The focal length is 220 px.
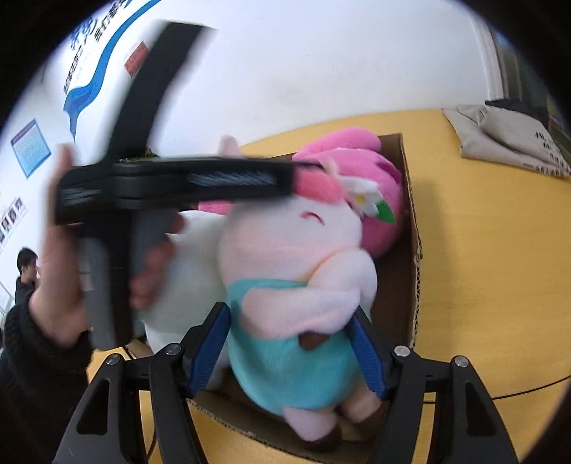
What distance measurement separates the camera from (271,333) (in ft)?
0.309

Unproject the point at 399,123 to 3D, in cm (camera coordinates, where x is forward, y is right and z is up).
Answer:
(49.0, 31.9, 35.1)

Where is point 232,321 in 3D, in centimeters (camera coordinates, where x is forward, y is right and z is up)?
(11.2, -3.0, -4.0)

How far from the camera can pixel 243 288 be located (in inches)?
4.43

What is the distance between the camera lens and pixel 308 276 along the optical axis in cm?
10.7

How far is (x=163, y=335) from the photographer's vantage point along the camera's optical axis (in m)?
0.167

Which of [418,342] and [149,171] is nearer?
[149,171]

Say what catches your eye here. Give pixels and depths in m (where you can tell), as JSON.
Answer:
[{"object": "box", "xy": [410, 250]}, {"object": "white plush", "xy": [186, 250], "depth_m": 0.165}, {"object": "teal shirt", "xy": [291, 373], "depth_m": 0.089}, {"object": "person", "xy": [25, 278]}]

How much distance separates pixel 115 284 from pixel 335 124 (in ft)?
2.457

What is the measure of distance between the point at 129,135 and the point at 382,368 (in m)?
0.140

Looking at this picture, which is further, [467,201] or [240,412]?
[467,201]

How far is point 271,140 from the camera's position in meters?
0.774

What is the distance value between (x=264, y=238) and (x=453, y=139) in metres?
0.509

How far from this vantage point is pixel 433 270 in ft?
0.635

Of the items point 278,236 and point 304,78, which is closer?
point 278,236

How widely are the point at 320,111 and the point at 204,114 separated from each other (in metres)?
0.528

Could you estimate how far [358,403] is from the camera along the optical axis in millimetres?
92

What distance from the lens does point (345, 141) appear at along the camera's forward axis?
243 mm
